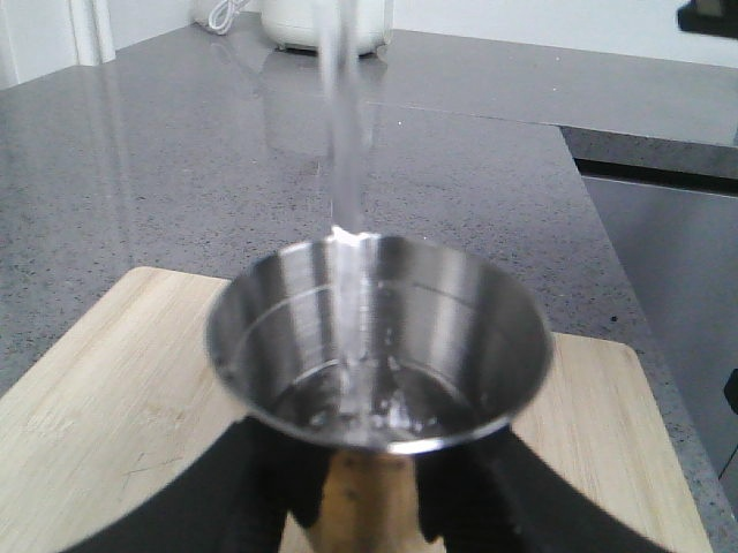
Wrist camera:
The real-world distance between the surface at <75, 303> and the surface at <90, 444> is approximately 124 mm.
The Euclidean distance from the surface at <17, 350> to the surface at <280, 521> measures 241 mm.
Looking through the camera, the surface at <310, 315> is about 98 mm away.
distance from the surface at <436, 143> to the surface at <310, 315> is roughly 535 mm
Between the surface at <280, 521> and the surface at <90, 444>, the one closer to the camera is the surface at <280, 521>.
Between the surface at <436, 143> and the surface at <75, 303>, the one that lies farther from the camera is the surface at <436, 143>.
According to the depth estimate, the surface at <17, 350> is 285 mm from the camera.
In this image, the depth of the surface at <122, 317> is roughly 286 mm.
